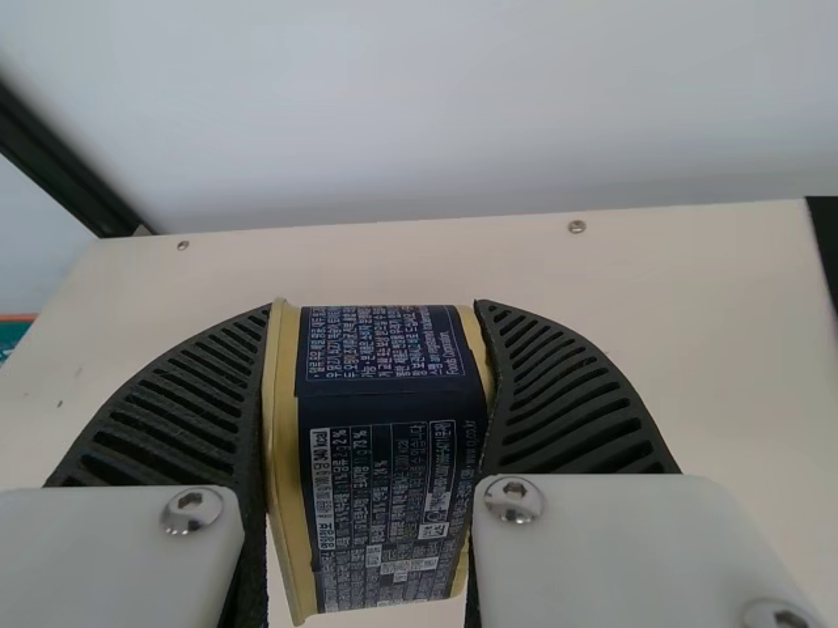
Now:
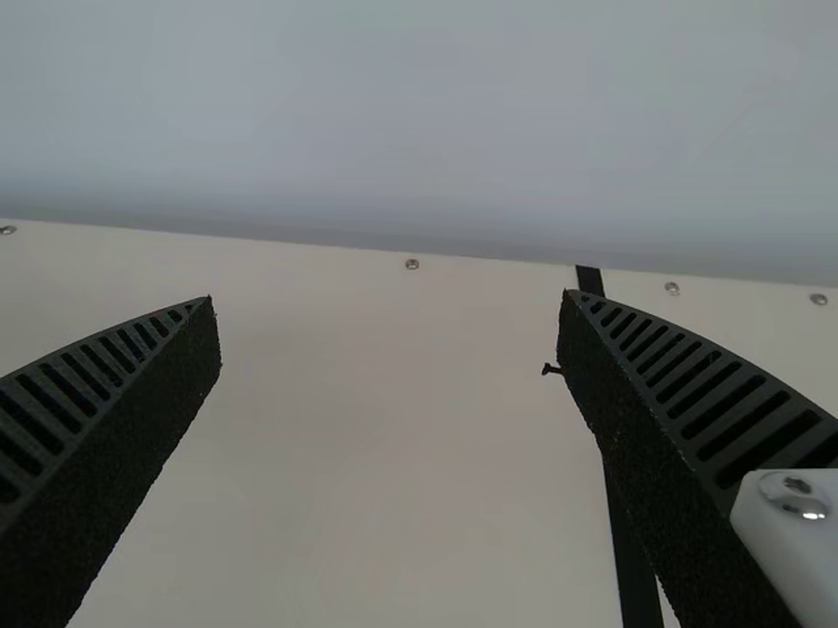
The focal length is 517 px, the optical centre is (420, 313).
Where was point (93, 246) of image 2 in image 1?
[251, 252]
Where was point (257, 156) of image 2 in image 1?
[386, 131]
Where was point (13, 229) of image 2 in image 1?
[187, 244]
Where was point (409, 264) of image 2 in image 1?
[572, 228]
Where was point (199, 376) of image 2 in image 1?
on the gripper
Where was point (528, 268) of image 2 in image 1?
[733, 212]
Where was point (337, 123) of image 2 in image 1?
[467, 75]
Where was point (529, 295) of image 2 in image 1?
[738, 250]
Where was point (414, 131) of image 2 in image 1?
[562, 64]
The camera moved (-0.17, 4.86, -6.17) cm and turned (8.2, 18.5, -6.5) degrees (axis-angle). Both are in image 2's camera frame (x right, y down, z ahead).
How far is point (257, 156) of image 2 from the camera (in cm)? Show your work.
Match in image 1: (386, 131)
Lens distortion: small
Corrected for the turn = (386, 131) rotated by (-8.2, -18.5, 6.5) degrees = (232, 189)
Disparity in y = 189 - 156 = 33 px
Pixels from centre = 189 - 313 = -124 px
Depth = (focal length · move down - pixels from centre · move ahead) / disparity = (517 · 4.86 - (-124) · (-6.17)) / 33 = (2512.62 - 765.08) / 33 = 1747.54 / 33 = 53.0 cm
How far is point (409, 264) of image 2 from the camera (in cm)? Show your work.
Match in image 1: (572, 228)
Lens distortion: small
Corrected for the turn = (572, 228) rotated by (-8.2, -18.5, 6.5) degrees = (404, 313)
Disparity in y = 313 - 264 = 49 px
Pixels from centre = 313 - 313 = 0 px
Depth = (focal length · move down - pixels from centre · move ahead) / disparity = (517 · 4.86 - 0 · (-6.17)) / 49 = (2512.62 - 0) / 49 = 2512.62 / 49 = 51.3 cm
